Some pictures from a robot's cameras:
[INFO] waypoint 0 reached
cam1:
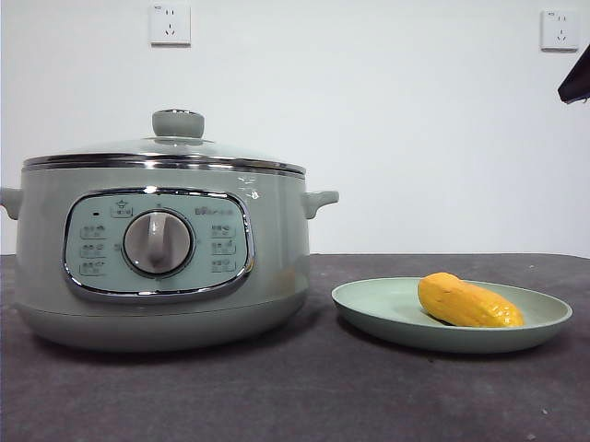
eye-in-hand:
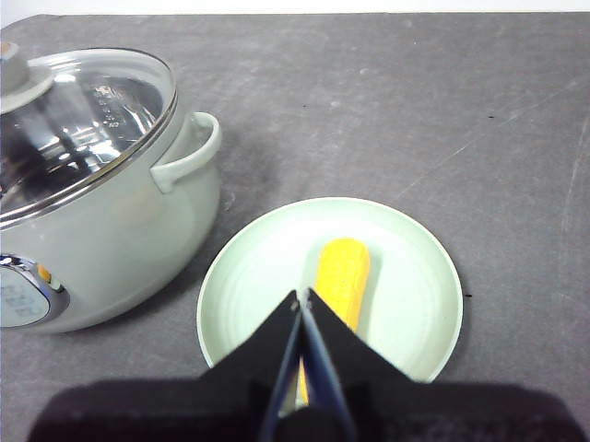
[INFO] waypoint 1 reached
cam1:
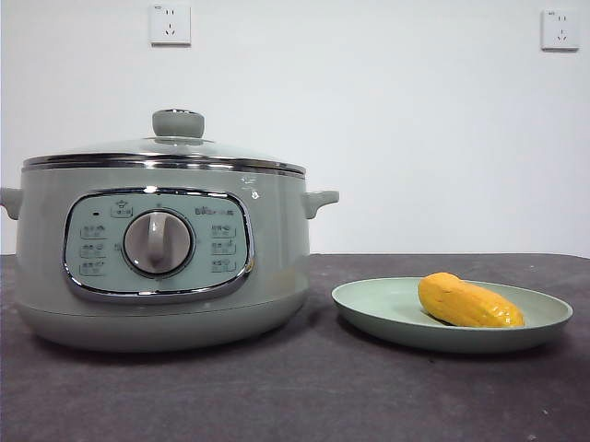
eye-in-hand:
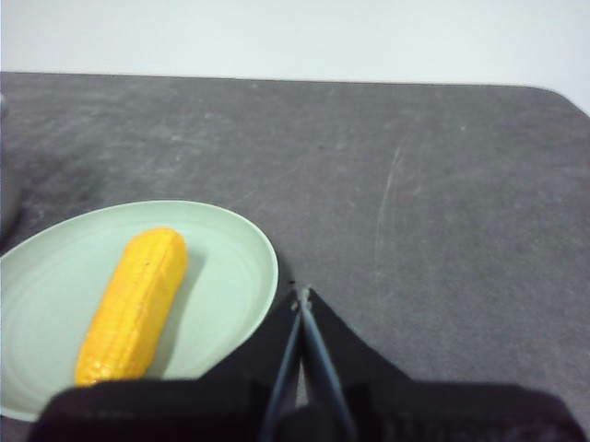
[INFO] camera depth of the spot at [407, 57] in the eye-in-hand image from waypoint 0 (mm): 593
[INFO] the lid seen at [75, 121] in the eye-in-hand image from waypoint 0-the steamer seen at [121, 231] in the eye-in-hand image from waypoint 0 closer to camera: steamer
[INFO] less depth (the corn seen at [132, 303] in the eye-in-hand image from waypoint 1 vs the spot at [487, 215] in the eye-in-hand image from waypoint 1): corn seen at [132, 303] in the eye-in-hand image from waypoint 1
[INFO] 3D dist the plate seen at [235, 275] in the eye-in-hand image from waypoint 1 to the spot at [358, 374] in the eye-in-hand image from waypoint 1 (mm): 238
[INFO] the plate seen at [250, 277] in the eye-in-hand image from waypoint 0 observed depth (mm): 362
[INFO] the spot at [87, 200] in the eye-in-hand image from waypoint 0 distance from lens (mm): 268
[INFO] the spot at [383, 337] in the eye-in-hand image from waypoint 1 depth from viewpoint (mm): 270
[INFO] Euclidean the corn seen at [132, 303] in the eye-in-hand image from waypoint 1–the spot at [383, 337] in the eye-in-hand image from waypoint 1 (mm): 155
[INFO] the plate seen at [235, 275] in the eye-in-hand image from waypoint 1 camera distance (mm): 311
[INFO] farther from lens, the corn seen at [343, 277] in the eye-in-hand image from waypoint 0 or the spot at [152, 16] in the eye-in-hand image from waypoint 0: spot at [152, 16] in the eye-in-hand image from waypoint 0
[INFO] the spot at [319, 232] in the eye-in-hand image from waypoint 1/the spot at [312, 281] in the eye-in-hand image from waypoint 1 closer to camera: spot at [312, 281] in the eye-in-hand image from waypoint 1
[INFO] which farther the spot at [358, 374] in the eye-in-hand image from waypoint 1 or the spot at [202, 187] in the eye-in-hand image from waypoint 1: spot at [202, 187] in the eye-in-hand image from waypoint 1
